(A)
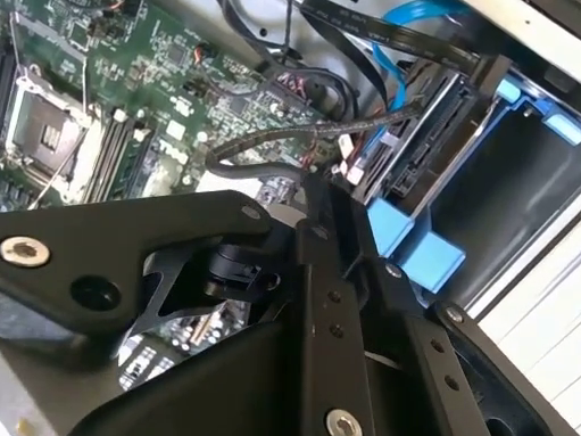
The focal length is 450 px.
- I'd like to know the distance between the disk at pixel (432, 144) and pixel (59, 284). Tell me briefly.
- About 166 millimetres apart.
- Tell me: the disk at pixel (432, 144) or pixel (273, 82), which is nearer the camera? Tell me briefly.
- It looks like the disk at pixel (432, 144) is nearer.
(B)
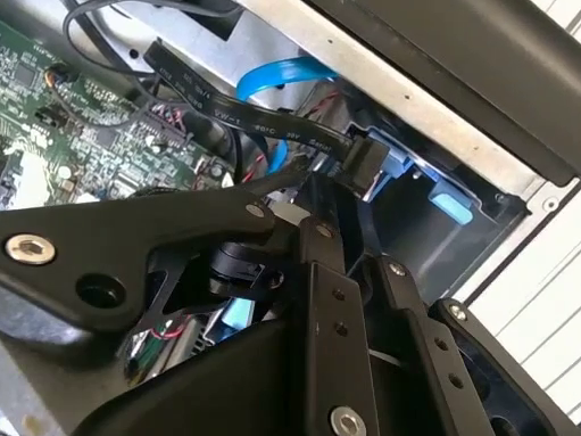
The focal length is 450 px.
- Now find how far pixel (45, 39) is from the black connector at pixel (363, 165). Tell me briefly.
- Approximately 261 millimetres.
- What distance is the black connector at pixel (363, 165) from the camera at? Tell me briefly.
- 127 millimetres.
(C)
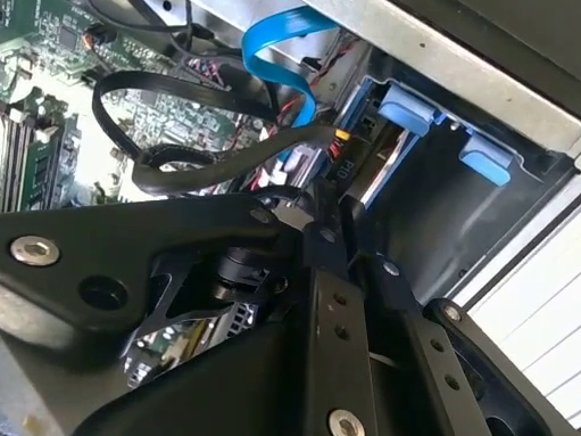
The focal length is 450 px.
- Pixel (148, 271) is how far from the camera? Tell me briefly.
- 81 millimetres, roughly.
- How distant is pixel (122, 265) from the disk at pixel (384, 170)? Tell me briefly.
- About 101 millimetres apart.
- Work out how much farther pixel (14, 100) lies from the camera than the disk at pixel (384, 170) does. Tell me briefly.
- About 174 millimetres.
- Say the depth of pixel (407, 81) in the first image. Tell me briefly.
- Close to 234 millimetres.
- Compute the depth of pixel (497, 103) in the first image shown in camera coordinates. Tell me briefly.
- Looks like 186 millimetres.
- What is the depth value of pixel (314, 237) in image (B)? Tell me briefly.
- The depth is 117 millimetres.
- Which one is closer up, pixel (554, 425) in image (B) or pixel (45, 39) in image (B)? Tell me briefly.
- Pixel (554, 425) in image (B), I think.
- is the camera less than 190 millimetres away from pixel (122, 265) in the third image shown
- yes
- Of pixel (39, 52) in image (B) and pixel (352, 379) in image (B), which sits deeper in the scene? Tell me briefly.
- Pixel (39, 52) in image (B) is farther.
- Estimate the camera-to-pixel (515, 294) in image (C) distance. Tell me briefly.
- It's roughly 347 millimetres from the lens.
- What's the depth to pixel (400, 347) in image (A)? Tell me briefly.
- Pixel (400, 347) in image (A) sits about 92 millimetres away.
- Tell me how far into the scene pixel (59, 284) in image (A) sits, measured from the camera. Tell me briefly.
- 72 millimetres.
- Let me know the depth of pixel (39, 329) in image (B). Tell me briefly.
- Pixel (39, 329) in image (B) sits about 65 millimetres away.
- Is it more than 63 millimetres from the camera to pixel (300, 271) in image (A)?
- yes
